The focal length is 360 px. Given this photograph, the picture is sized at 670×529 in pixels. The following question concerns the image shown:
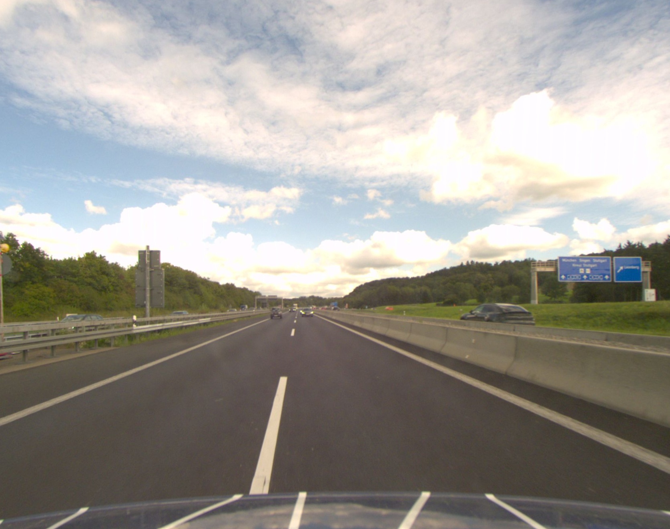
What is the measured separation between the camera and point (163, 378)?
8.27 m

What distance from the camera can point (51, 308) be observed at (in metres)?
50.9

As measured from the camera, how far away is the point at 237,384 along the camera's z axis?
7.59m

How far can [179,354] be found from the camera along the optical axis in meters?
13.0

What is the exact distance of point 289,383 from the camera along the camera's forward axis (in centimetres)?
759

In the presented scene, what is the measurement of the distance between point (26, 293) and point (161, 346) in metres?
47.3

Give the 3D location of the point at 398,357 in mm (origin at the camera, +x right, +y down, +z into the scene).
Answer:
(1935, 2951, 11411)

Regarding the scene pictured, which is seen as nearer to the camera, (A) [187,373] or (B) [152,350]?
(A) [187,373]

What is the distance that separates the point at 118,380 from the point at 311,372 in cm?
470

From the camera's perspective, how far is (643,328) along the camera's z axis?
25.9m

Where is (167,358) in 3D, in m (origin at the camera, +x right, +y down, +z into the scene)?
(-5.85, 3.23, 11.81)

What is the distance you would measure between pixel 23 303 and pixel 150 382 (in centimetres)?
5391

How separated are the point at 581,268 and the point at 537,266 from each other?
703 cm

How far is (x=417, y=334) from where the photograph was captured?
45.1 ft

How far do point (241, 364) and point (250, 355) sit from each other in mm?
1881

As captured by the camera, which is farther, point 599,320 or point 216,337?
point 599,320

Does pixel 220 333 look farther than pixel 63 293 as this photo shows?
No

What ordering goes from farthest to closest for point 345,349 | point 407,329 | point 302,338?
1. point 302,338
2. point 407,329
3. point 345,349

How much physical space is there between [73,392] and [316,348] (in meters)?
8.88

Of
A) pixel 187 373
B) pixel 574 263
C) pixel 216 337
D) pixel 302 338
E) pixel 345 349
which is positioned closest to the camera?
pixel 187 373

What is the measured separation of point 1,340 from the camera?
11.3 m

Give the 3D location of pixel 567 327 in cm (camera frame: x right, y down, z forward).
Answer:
(891, 251, 1482)

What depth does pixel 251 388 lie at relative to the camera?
7.22m
